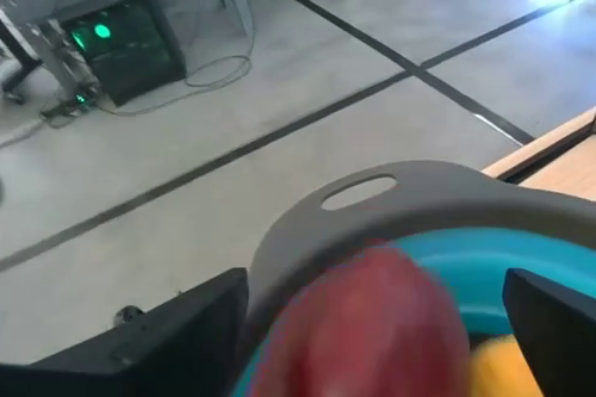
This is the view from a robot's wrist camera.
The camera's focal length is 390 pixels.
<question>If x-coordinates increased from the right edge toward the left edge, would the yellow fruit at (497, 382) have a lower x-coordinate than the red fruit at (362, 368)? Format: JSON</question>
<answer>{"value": "yes"}</answer>
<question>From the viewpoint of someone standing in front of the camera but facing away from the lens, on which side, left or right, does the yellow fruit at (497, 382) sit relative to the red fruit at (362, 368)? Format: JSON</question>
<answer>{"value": "right"}</answer>
